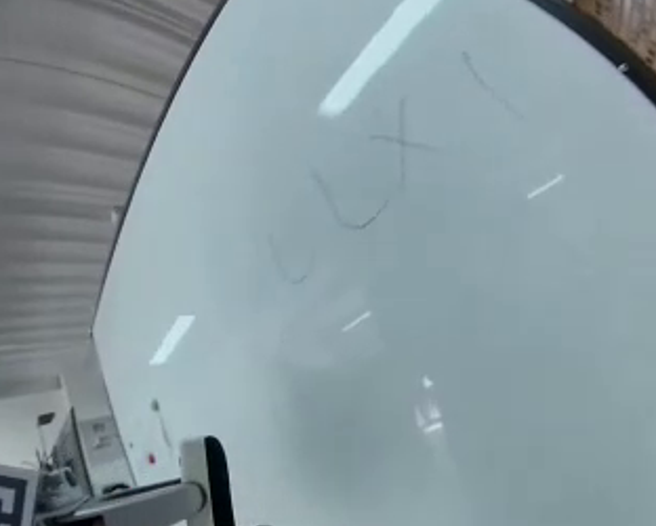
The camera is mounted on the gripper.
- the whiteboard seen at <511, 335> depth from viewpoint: 0.21m
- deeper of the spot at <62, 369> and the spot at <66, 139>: the spot at <62, 369>
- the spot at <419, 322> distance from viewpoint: 0.26m
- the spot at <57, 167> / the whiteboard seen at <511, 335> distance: 2.11m
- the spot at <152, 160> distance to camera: 0.57m
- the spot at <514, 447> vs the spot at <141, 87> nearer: the spot at <514, 447>
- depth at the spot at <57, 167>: 1.45m
